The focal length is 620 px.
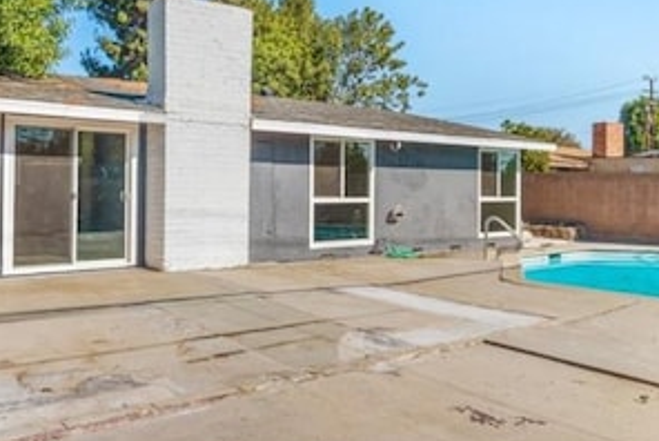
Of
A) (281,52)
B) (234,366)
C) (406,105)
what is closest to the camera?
(234,366)

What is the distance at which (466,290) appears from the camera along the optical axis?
9.16 metres

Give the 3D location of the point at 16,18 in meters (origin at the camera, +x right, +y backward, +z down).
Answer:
(-5.75, -10.52, -3.71)

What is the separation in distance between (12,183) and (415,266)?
697 cm

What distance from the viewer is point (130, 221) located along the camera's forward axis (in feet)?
32.3

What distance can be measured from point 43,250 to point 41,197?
80 cm

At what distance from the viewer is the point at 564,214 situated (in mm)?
19905

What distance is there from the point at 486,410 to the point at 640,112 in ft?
158

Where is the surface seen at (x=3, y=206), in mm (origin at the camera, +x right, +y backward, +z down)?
(-4674, -8263, -209)

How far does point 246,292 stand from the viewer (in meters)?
8.17

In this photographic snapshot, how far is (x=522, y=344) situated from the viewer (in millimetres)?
6206

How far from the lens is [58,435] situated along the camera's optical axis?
351 centimetres

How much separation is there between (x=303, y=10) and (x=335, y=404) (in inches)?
1013

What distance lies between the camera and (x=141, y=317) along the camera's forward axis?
21.1 feet

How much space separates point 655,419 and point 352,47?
28190mm

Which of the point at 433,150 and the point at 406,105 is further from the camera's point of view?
the point at 406,105

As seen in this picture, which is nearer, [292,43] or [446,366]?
[446,366]

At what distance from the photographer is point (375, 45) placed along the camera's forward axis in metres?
31.1

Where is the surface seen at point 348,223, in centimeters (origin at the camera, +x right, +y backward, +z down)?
(29, -1235, 4)

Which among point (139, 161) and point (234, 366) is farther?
point (139, 161)

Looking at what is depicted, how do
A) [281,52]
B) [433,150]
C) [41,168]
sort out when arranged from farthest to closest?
[281,52] > [433,150] > [41,168]

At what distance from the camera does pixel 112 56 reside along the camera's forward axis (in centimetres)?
2342

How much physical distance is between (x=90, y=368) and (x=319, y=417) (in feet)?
6.21
